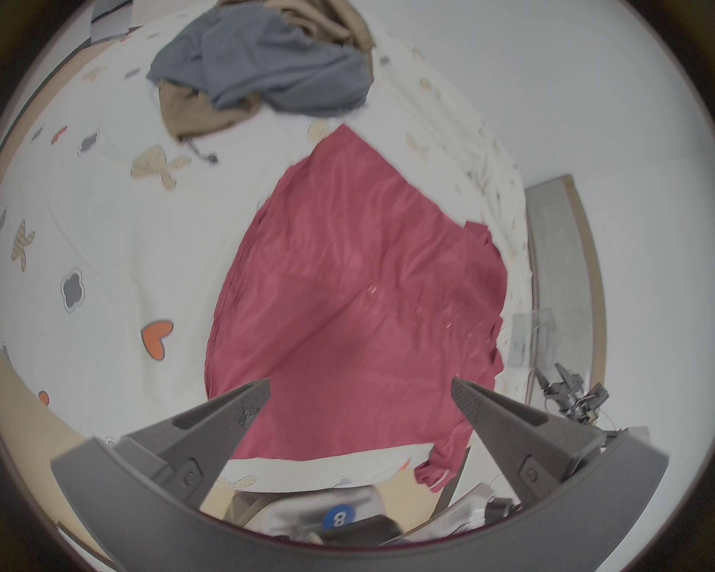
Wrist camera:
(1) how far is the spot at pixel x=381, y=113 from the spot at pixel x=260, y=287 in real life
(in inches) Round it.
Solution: About 18 in.
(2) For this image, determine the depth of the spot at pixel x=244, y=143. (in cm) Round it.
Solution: Maybe 20 cm.
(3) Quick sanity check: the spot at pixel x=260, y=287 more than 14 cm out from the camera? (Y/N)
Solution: Y.
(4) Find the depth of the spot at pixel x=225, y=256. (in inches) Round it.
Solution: I'd estimate 7 in.
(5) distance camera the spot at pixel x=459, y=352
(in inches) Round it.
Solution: I'd say 15 in.
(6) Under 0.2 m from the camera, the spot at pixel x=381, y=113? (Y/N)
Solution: N.
